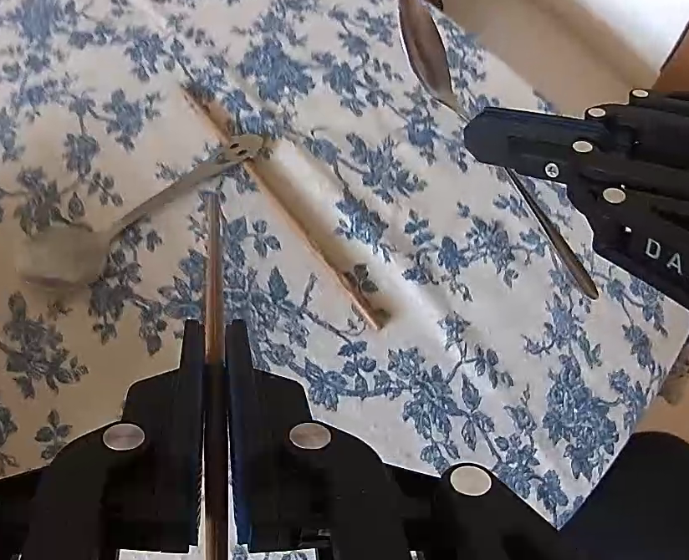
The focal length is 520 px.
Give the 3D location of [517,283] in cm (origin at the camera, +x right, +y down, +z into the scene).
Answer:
(10.9, 0.5, 31.0)

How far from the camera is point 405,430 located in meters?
0.25

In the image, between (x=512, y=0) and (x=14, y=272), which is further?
(x=512, y=0)

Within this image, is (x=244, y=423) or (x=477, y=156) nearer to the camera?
(x=244, y=423)

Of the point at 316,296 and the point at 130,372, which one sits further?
the point at 316,296

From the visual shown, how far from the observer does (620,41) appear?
4.692ft

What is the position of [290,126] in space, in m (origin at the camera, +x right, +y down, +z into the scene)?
(-0.034, -0.101, 0.327)

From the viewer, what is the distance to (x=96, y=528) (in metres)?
0.06

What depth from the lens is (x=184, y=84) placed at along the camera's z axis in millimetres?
326

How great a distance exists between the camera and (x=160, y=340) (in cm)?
24.3

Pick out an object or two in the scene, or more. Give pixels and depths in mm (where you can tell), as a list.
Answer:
- brown wooden chopstick (214, 259)
- steel soup spoon (63, 257): 248 mm
- blue floral cloth (17, 41): 316 mm

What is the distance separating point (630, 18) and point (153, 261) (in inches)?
68.61

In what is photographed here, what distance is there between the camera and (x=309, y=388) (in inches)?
9.87

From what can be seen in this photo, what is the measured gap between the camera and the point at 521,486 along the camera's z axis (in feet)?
0.82

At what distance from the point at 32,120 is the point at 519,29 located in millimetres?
1562

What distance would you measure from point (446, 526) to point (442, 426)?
0.19 m

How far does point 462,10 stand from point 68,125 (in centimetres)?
146.2

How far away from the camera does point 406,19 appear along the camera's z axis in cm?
17.6
